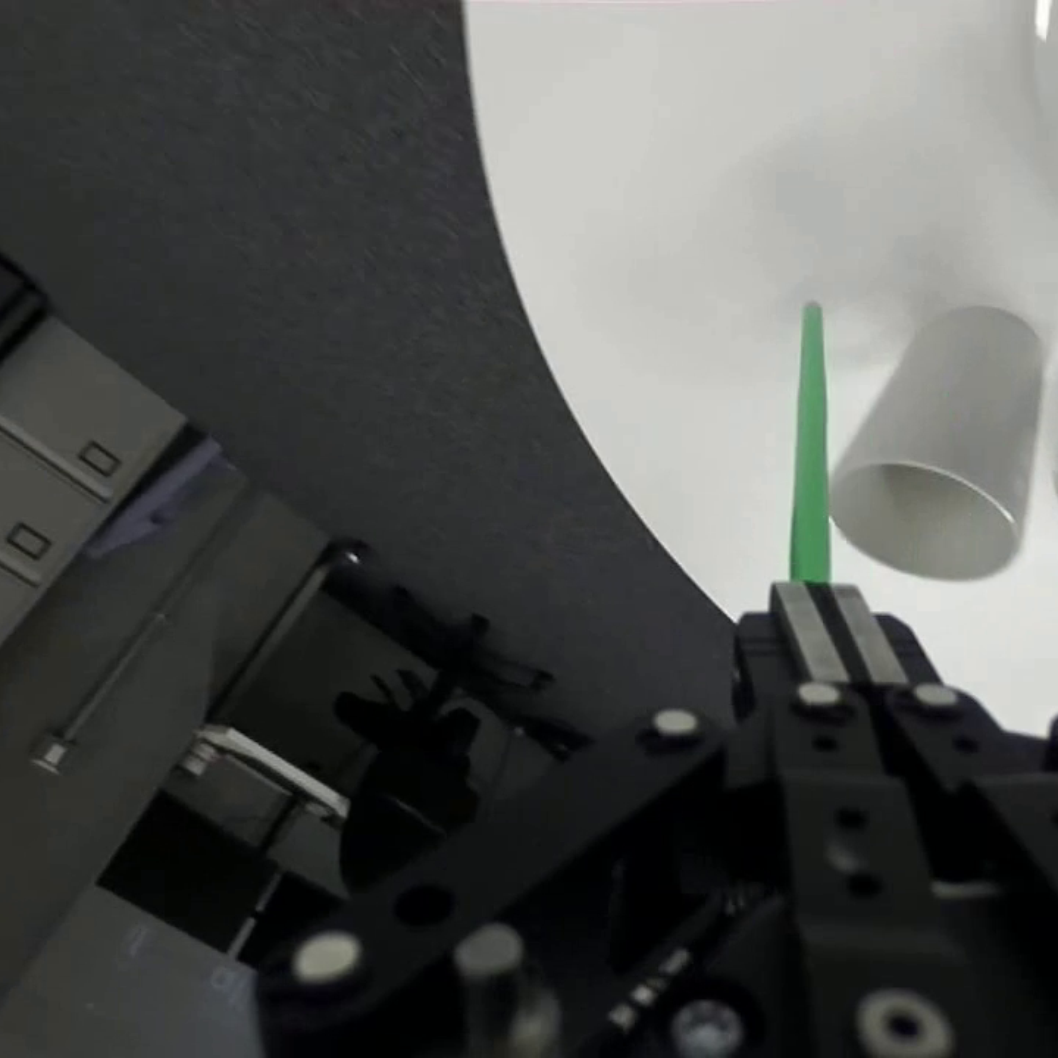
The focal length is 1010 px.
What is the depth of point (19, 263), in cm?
273.5
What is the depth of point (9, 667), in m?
2.84
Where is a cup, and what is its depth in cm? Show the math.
Pixel: (905, 512)
Edges: (912, 574), (966, 309)
Span in pixels = sqrt((966 - 912)^2 + (574 - 309)^2) = 270 px
True span ≈ 12.6 cm
Distance from the camera = focal length * true span / span in pixels = 1010 * 12.6 / 270 = 47.1 cm
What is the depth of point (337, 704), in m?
3.42
